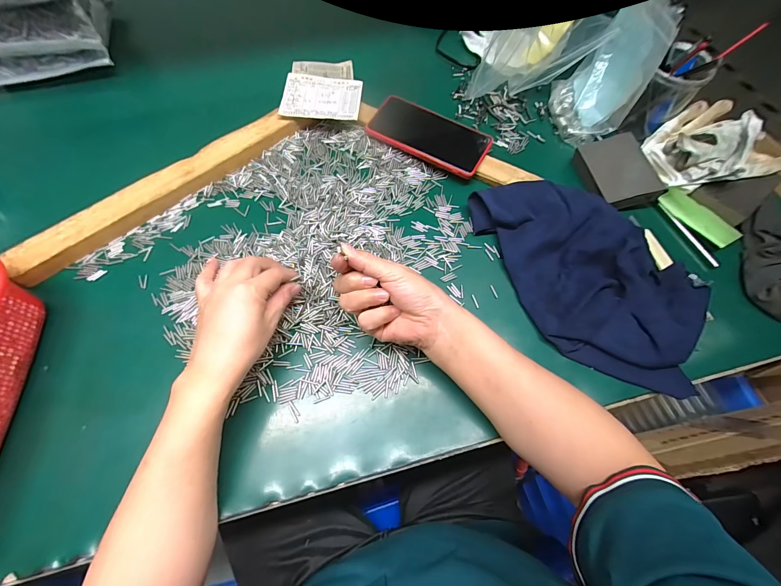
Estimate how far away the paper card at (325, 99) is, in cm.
47.4
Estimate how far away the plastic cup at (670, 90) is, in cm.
44.8
